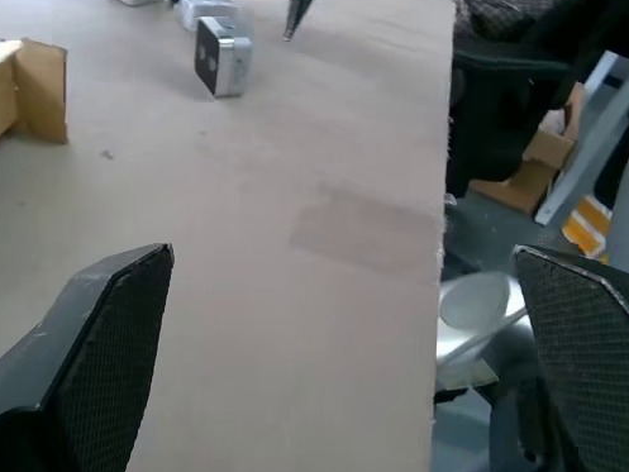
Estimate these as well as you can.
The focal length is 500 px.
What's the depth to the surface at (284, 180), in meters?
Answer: 0.263 m.
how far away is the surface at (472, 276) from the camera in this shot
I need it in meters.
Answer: 0.394 m.
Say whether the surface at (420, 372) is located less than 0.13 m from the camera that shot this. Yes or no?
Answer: No.
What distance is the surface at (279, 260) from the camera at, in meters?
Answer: 0.217 m.
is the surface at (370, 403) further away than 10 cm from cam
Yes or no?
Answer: Yes.
